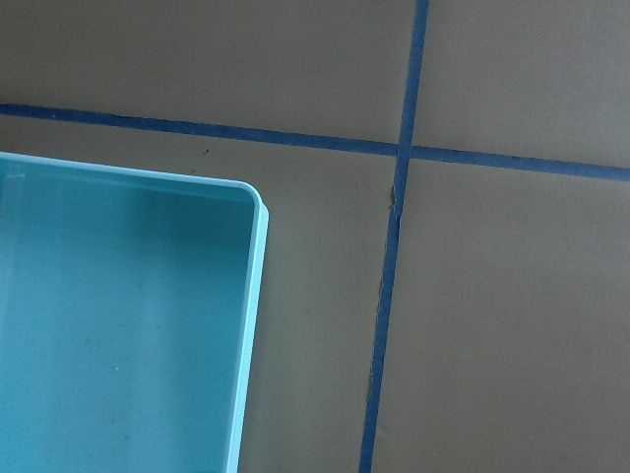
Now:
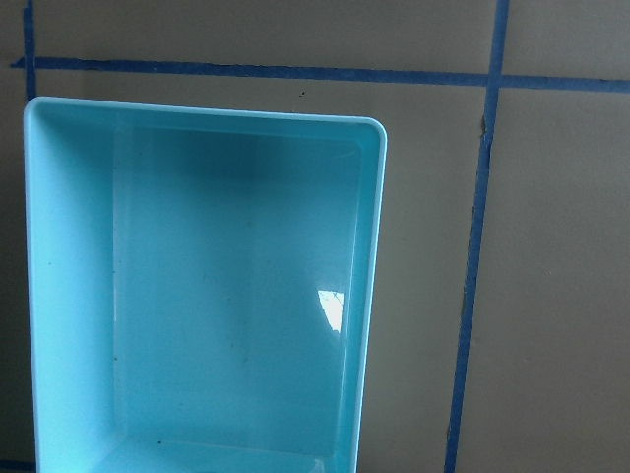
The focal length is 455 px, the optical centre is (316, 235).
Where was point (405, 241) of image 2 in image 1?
[307, 314]
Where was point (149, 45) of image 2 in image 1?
[50, 92]
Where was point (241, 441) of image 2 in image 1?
out of view
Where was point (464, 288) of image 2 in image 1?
[370, 368]
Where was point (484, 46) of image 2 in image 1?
[395, 116]
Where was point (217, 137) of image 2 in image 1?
[112, 190]
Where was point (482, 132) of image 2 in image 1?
[392, 203]
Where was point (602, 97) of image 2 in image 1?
[515, 174]
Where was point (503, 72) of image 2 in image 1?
[413, 143]
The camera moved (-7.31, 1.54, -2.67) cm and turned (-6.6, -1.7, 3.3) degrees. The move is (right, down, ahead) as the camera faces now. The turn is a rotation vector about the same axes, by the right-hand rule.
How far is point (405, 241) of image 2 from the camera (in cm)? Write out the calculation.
Same point in image 1: (307, 314)
Lens distortion: small
Corrected for the turn = (307, 314) rotated by (6.6, 1.7, -3.3) degrees = (324, 261)
Shift in x = 324 - 405 = -81 px
Pixels from centre = 324 - 316 = 8 px
Depth = (focal length · move right - pixels from centre · move ahead) / shift = (455 · (-7.31) - 8 · (-2.67)) / (-81) = (-3326.05 - (-21.36)) / (-81) = -3304.69 / (-81) = 40.8 cm
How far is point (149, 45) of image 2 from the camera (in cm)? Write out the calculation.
Same point in image 1: (50, 92)
Lens distortion: small
Corrected for the turn = (50, 92) rotated by (6.6, 1.7, -3.3) degrees = (48, 51)
Shift in x = 48 - 149 = -101 px
Pixels from centre = 48 - 316 = -268 px
Depth = (focal length · move right - pixels from centre · move ahead) / shift = (455 · (-7.31) - (-268) · (-2.67)) / (-101) = (-3326.05 - 715.56) / (-101) = -4041.61 / (-101) = 40.0 cm
